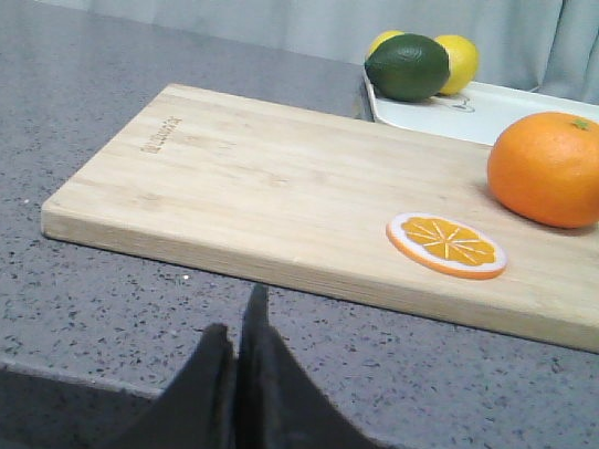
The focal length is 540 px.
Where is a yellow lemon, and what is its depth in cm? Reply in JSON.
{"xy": [462, 52], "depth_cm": 60.7}
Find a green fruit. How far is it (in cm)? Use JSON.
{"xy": [408, 66], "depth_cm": 55.0}
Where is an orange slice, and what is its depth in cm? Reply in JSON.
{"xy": [442, 243], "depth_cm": 27.2}
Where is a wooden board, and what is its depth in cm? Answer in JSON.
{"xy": [221, 183], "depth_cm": 30.3}
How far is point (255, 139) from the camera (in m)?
0.370
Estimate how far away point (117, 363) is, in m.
0.195
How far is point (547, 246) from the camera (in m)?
0.300
